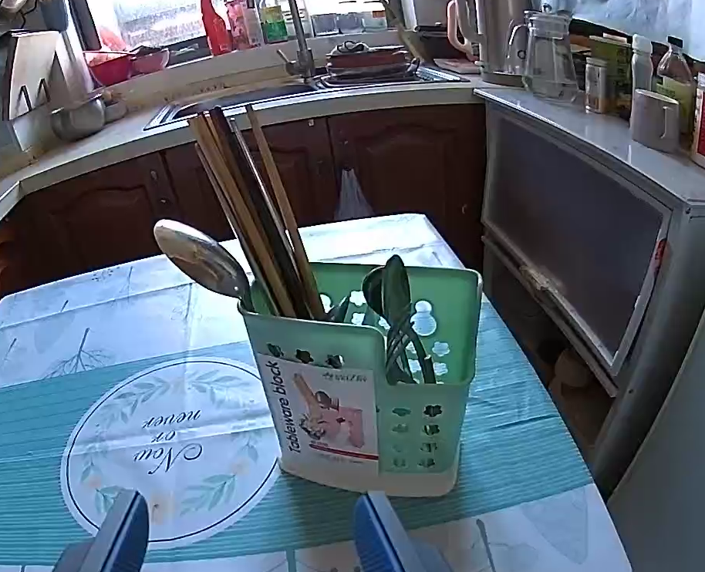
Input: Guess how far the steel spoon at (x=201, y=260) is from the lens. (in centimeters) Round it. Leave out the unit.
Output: 25
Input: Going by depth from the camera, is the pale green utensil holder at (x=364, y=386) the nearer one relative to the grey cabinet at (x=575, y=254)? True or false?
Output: true
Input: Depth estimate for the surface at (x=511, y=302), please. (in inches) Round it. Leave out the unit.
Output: 46
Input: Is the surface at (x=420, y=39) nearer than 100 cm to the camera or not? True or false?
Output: false
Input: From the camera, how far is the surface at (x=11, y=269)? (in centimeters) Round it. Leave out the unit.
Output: 83
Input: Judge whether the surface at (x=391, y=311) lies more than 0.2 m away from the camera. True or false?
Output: true
